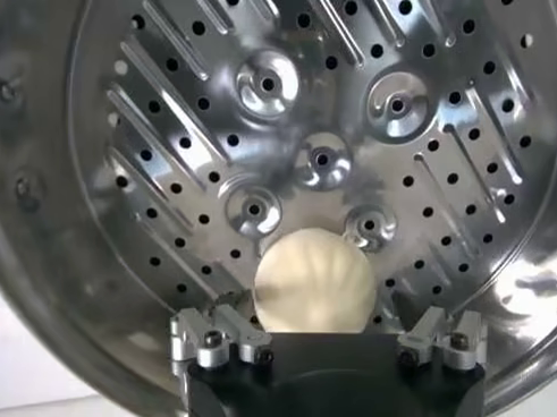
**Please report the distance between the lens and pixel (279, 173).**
I'd estimate 224 millimetres.

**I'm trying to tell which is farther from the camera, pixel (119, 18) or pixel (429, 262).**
Pixel (429, 262) is the more distant one.

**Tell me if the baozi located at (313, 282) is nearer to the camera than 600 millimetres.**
yes

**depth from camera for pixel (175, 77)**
About 206 millimetres.

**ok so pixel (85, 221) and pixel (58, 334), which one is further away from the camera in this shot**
The farther one is pixel (85, 221).

